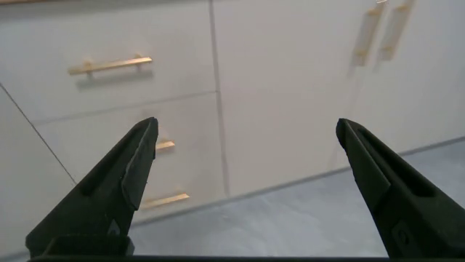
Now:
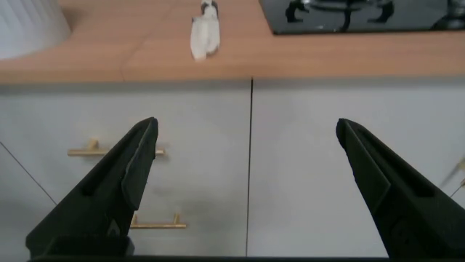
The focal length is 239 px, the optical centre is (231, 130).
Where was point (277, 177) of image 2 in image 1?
[244, 92]
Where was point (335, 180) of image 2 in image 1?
[284, 90]
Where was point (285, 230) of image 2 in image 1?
[256, 153]
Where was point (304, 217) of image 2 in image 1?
[268, 135]
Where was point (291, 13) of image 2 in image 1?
out of view
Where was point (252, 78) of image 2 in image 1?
out of view
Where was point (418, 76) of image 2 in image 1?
out of view
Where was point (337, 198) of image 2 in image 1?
[288, 110]
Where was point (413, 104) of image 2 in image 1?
[317, 14]
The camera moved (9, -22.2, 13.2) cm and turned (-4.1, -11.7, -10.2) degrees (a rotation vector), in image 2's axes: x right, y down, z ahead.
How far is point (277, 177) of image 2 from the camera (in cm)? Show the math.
Match in image 1: (244, 92)
Lens distortion: small
With the camera's turn undone = (244, 92) rotated by (4.1, 11.7, 10.2) degrees = (303, 80)
Disparity in y = 80 - 177 = -97 px
Pixels from centre = 80 - 130 = -50 px
Depth = (focal length * move down - pixels from centre * move ahead) / disparity = (239 * (-22.2) - (-50) * 13.2) / (-97) = (-5305.8 - (-660)) / (-97) = -4645.8 / (-97) = 47.9 cm
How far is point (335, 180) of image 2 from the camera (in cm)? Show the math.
Match in image 1: (284, 90)
Lens distortion: small
With the camera's turn undone = (284, 90) rotated by (4.1, 11.7, 10.2) degrees = (348, 84)
Disparity in y = 84 - 180 = -96 px
Pixels from centre = 84 - 130 = -46 px
Depth = (focal length * move down - pixels from centre * move ahead) / disparity = (239 * (-22.2) - (-46) * 13.2) / (-96) = (-5305.8 - (-607.2)) / (-96) = -4698.6 / (-96) = 48.9 cm
